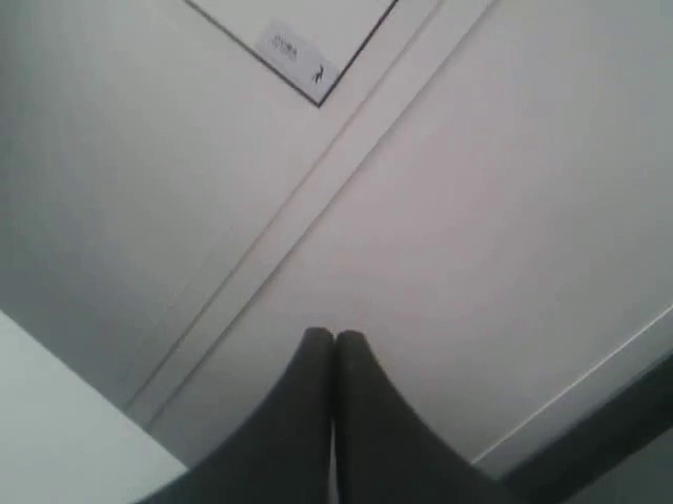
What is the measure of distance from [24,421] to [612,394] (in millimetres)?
874

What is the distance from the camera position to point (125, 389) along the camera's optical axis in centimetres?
121.4

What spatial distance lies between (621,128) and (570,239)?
19.5cm

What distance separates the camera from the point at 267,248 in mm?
1030

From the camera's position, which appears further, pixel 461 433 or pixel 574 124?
pixel 461 433

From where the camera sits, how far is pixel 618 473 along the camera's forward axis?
0.812m

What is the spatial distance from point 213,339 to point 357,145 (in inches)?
20.86

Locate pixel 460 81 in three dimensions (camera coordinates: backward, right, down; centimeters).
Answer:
(-85.2, 20.4, -24.2)

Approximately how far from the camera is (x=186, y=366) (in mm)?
1164

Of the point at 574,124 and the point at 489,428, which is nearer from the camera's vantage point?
the point at 574,124

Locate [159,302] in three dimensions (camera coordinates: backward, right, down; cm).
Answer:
(-111.5, -37.7, 15.8)

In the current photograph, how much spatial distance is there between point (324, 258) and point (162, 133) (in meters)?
0.387

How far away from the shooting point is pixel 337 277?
1.016 metres

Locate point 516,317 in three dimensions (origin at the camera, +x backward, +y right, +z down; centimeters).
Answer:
(-95.5, 33.2, 16.2)

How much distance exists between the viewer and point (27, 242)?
44.00 inches

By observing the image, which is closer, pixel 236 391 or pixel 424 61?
pixel 424 61

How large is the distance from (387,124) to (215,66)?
0.323 metres

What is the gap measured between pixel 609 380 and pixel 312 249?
56.6cm

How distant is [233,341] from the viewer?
3.656 ft

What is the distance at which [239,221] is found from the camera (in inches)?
40.06

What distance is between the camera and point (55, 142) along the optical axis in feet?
3.364
